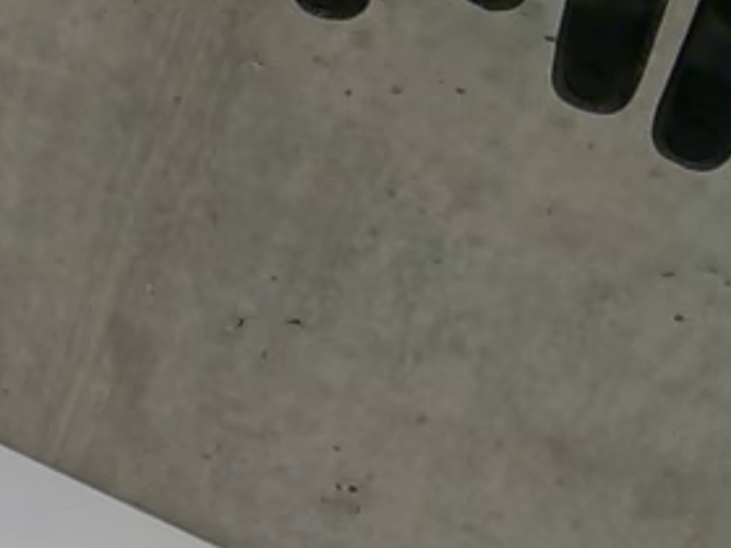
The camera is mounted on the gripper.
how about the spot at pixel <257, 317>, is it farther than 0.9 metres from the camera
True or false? false
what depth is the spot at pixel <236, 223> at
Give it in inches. around 27.3 inches
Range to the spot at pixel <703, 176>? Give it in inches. around 25.2 inches
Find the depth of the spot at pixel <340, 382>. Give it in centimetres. around 68.5 centimetres
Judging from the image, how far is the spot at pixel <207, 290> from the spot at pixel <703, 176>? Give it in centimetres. around 32.3 centimetres
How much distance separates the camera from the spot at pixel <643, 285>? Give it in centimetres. around 64.9 centimetres
